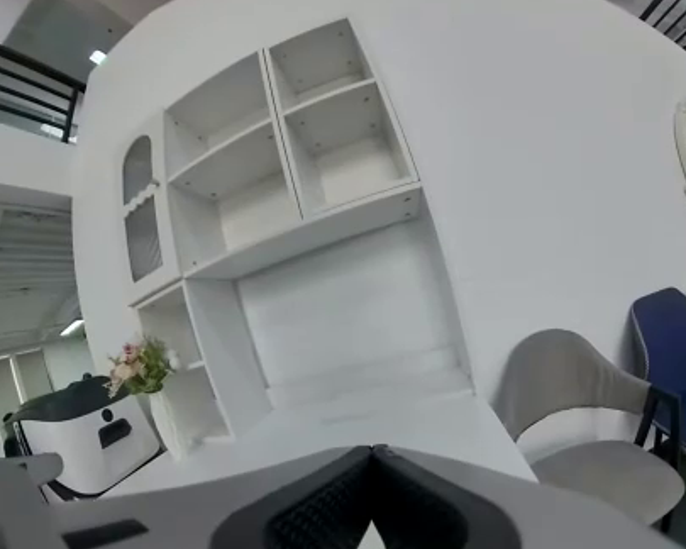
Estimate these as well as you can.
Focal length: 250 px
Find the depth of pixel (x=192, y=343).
37.9 inches

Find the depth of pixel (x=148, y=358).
23.4 inches

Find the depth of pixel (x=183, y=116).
33.7 inches

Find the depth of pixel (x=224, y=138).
39.2 inches

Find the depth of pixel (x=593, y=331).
24.7 inches

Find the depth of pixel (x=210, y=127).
38.2 inches

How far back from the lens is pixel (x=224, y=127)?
39.3 inches

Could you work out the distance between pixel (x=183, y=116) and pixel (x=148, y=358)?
33.7 inches

